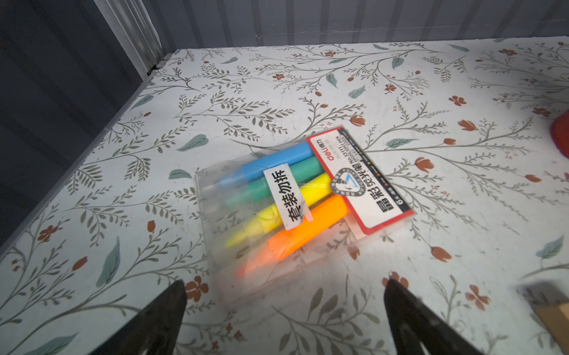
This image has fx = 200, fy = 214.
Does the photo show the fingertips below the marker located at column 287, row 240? Yes.
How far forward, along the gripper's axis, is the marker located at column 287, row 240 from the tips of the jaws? About 3.8 centimetres.
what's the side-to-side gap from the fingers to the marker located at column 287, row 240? 0.3 centimetres to the right, approximately.
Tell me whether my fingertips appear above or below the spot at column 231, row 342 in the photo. In the photo, the fingertips are above the spot at column 231, row 342.
